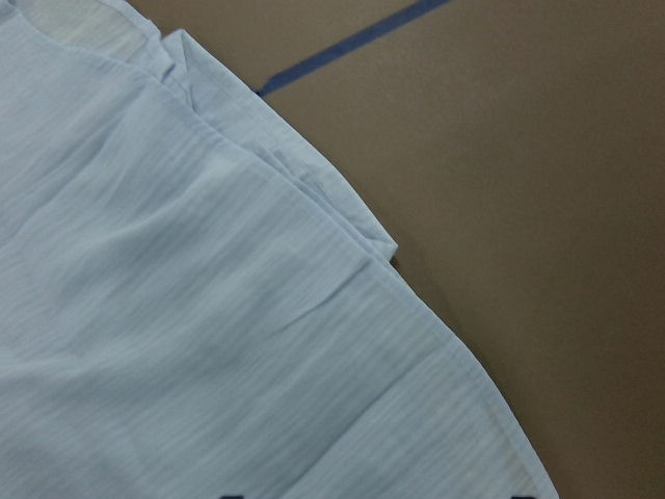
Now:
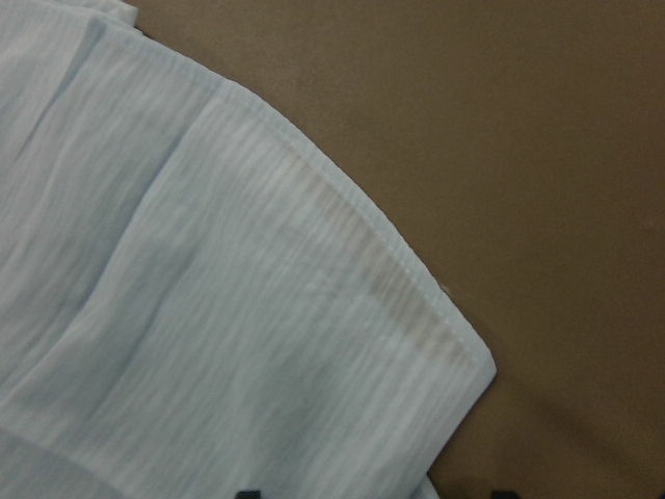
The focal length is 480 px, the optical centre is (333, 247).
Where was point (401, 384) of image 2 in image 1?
out of view
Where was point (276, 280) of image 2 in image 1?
out of view
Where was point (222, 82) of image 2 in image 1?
[451, 339]
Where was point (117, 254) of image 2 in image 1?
[336, 460]
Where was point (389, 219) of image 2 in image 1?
out of view
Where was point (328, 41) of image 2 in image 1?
[554, 337]
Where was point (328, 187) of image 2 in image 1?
[520, 476]
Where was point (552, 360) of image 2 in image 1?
out of view
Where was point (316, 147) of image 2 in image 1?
[518, 433]
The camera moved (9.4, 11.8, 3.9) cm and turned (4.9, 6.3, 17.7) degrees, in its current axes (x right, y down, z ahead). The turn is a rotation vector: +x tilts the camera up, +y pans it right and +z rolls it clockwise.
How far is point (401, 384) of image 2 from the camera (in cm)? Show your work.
In image 1: out of view, so can't triangulate
Depth ≈ 15.9 cm
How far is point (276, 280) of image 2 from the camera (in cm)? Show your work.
In image 1: out of view, so can't triangulate
Depth ≈ 17.4 cm
